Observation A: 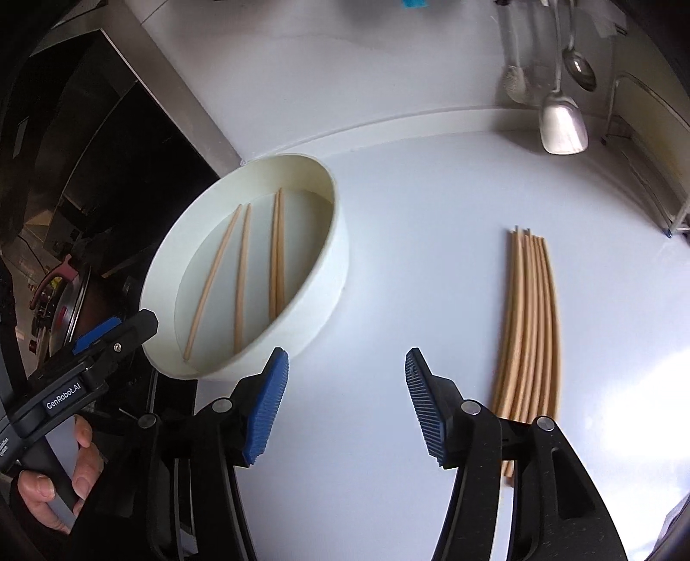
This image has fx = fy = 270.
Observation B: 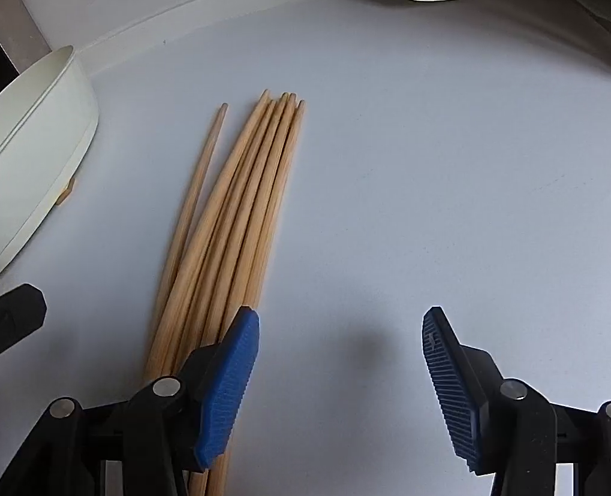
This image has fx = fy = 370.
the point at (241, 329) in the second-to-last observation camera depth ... 0.258 metres
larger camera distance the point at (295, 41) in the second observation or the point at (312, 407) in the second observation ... The point at (295, 41) in the second observation
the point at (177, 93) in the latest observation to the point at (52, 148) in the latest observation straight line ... 0.123 metres
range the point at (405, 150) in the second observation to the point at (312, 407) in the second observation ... 0.138 metres
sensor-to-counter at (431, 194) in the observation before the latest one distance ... 0.291 metres
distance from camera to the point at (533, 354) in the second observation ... 0.118 metres
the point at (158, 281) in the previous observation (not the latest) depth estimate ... 0.302 metres
